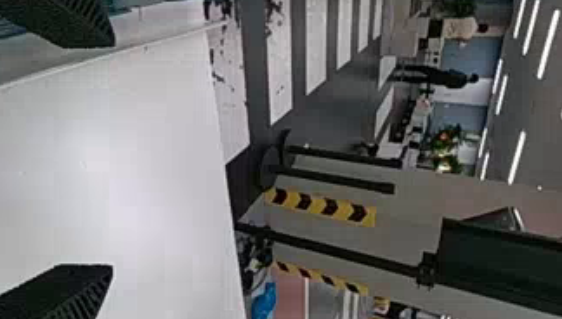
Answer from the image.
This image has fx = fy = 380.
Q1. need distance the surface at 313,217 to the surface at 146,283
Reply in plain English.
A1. roughly 2.25 metres

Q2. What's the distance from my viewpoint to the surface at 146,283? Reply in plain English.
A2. That's 0.54 metres.

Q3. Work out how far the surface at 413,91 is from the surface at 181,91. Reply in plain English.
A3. Around 13.89 metres.

